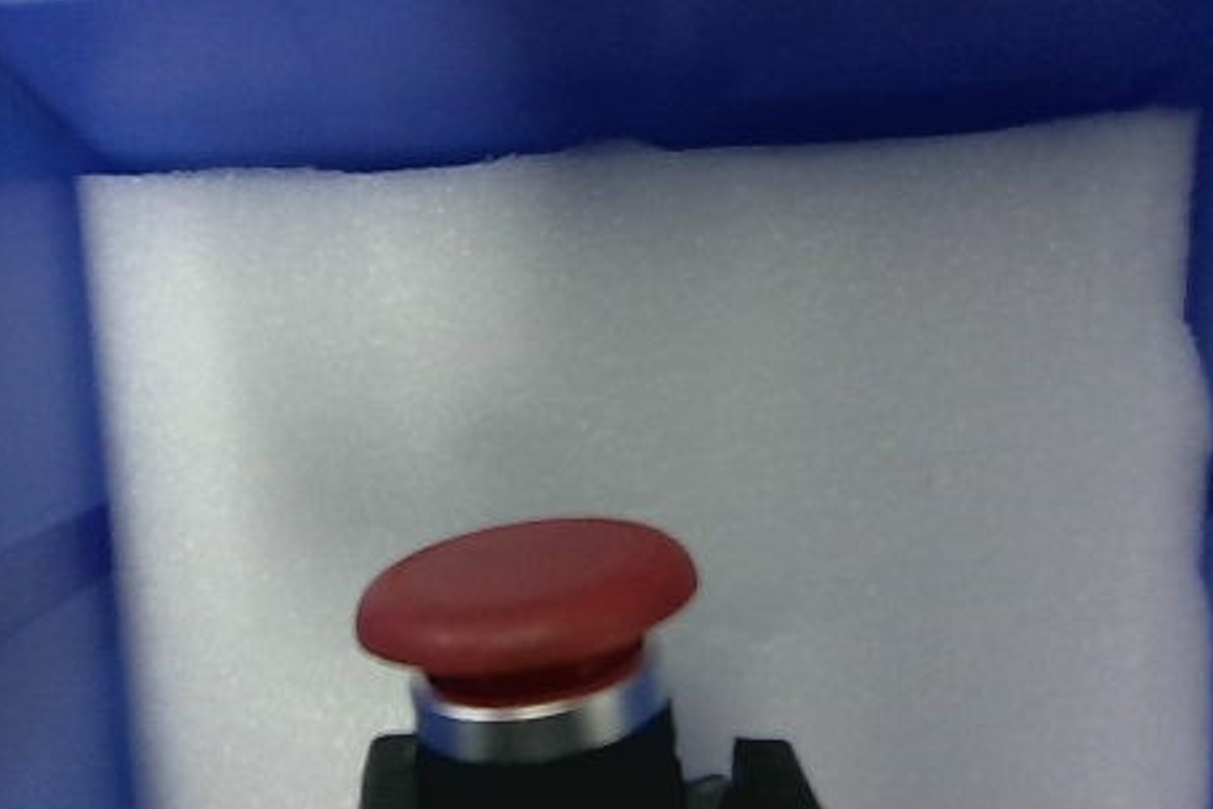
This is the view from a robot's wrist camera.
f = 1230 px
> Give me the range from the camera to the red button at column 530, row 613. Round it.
14 centimetres.
